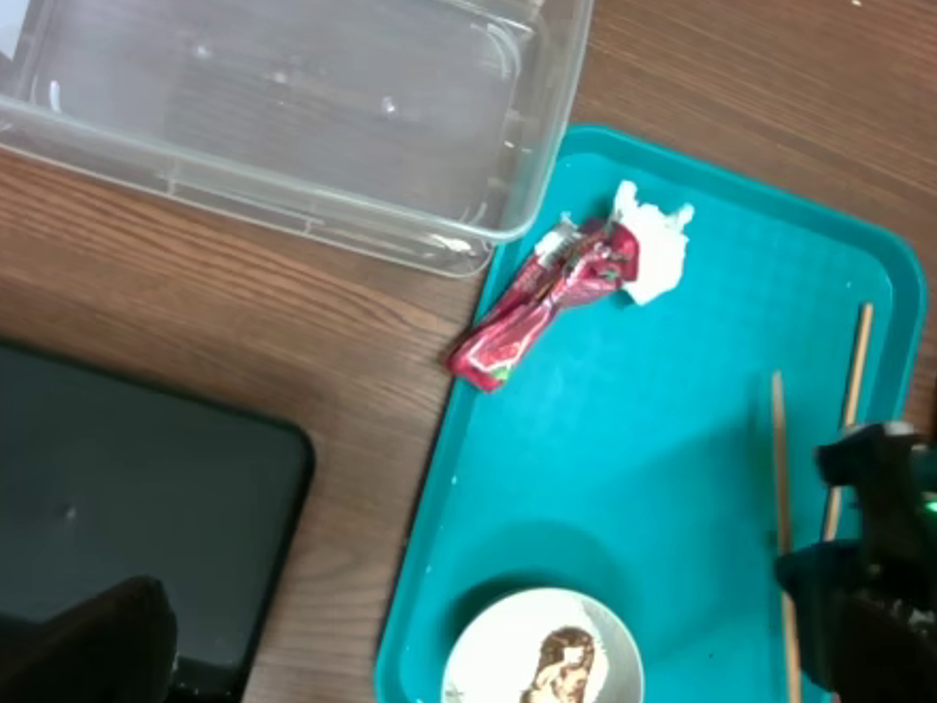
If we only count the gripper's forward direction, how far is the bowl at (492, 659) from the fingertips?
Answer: Roughly 0.236 m.
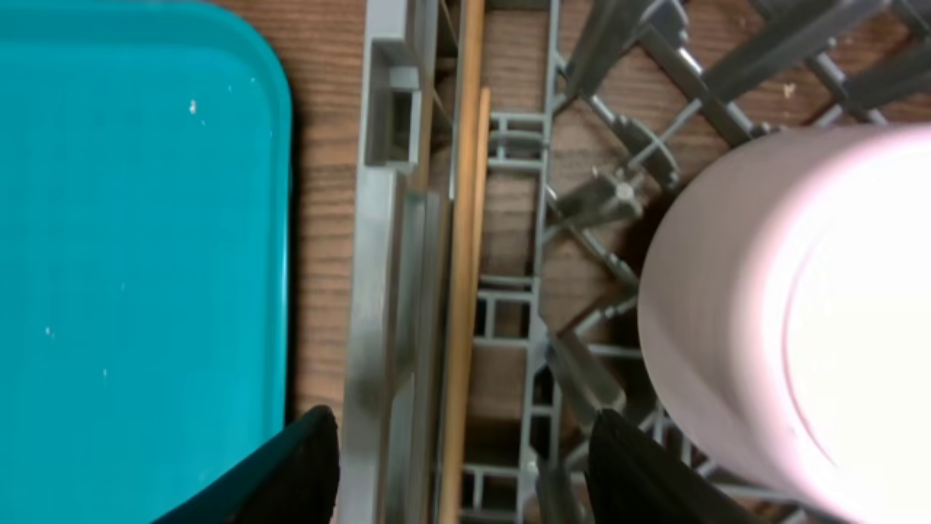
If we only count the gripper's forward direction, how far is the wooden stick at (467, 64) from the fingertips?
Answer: Roughly 0.117 m.
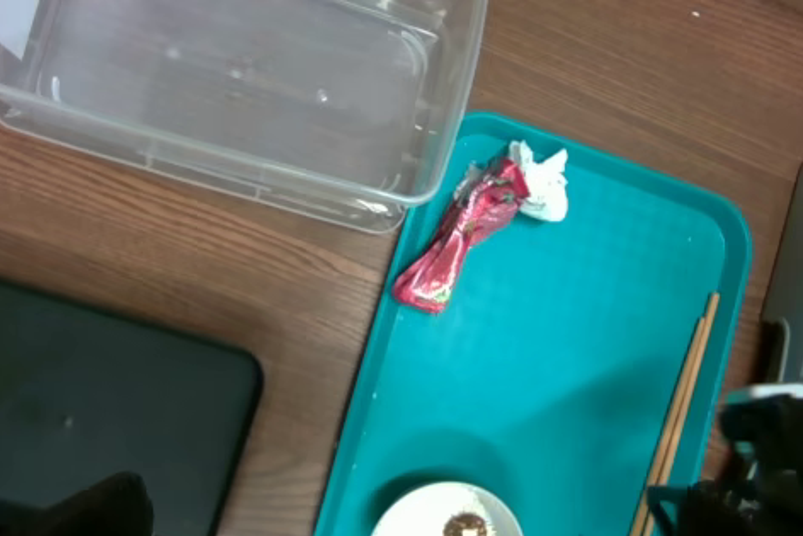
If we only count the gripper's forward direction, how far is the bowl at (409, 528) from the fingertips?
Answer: Roughly 0.240 m.
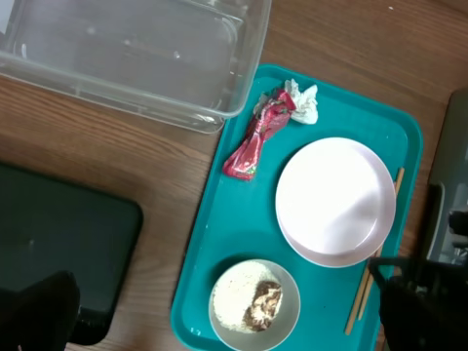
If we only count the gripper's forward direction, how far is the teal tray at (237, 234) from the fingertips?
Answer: Roughly 0.299 m.
